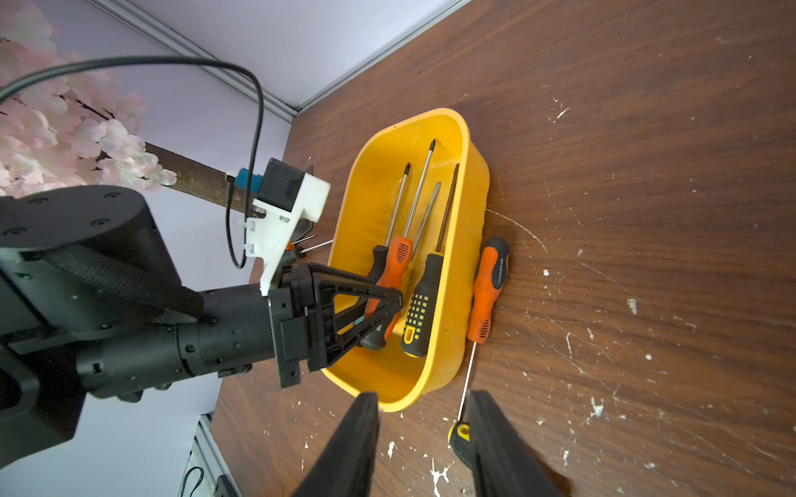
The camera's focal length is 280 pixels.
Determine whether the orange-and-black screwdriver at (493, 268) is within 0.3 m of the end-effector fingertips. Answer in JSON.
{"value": true}
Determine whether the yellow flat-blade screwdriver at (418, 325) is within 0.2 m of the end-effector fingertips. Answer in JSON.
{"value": true}
